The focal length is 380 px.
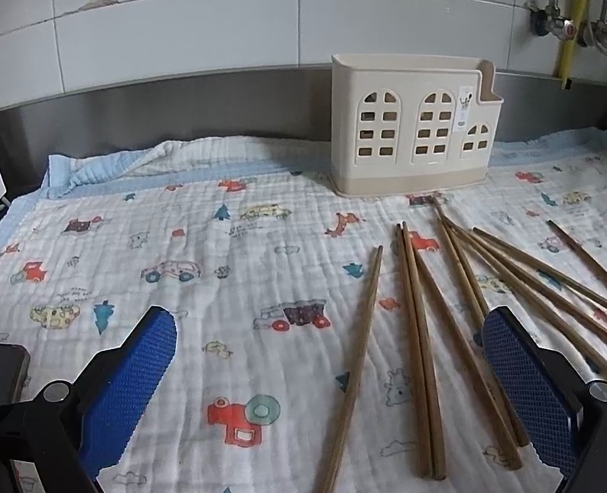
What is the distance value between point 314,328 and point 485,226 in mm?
212

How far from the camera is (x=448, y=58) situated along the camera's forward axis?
0.384 metres

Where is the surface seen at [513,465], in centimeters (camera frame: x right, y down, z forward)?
(11.6, 13.1, 17.0)

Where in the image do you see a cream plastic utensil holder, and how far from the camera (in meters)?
(412, 124), 0.361 meters

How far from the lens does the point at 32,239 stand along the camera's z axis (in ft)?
1.135

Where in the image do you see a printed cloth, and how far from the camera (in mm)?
(200, 285), 302 mm

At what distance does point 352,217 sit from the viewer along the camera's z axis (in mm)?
376

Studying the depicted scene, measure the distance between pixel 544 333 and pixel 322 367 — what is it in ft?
0.558

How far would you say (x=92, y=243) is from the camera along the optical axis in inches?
13.57

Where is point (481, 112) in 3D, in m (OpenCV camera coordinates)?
(0.194, -0.143, 0.368)

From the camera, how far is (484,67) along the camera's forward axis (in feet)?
1.256

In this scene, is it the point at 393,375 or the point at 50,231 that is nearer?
the point at 393,375

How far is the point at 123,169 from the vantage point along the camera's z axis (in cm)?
44.6

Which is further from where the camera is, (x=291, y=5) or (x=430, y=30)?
(x=430, y=30)

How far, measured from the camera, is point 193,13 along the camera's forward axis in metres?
0.398

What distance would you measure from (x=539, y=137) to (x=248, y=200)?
505mm

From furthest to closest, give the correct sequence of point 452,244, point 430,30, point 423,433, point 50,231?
point 430,30, point 50,231, point 452,244, point 423,433

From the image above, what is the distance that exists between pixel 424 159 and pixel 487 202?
90mm

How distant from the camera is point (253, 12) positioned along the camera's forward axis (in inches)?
16.11
